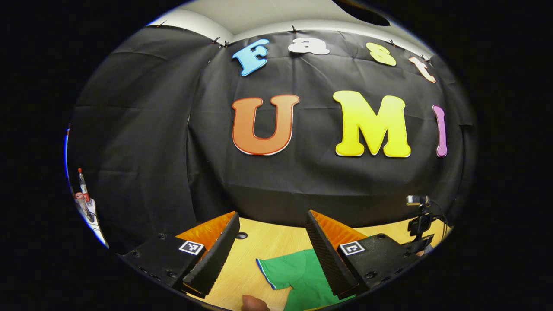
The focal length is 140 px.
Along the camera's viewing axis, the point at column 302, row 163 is fifty-one centimetres out.
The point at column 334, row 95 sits fifty-two centimetres from the camera.
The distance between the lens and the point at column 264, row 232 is forty-five centimetres.
